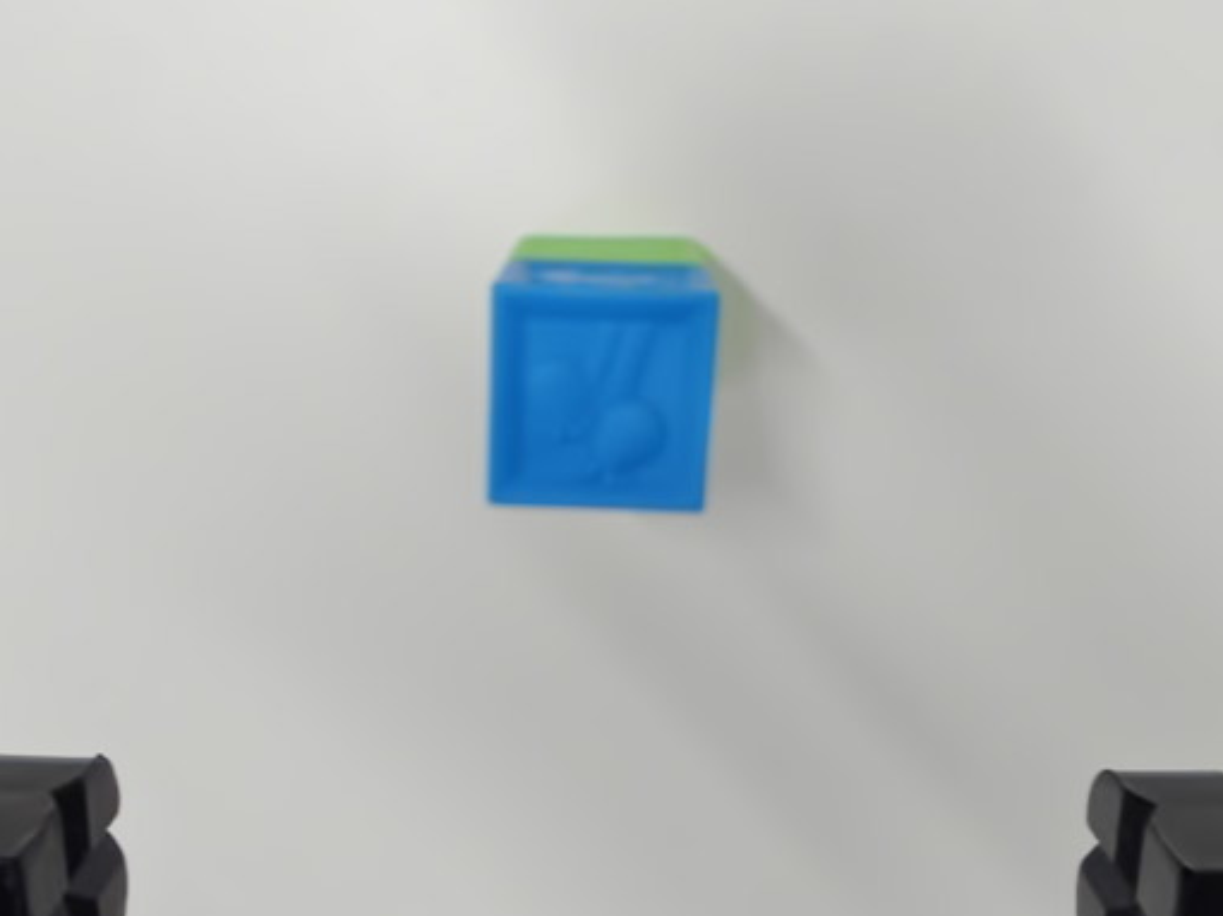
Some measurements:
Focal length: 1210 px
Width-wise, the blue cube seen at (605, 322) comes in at 0.053m.
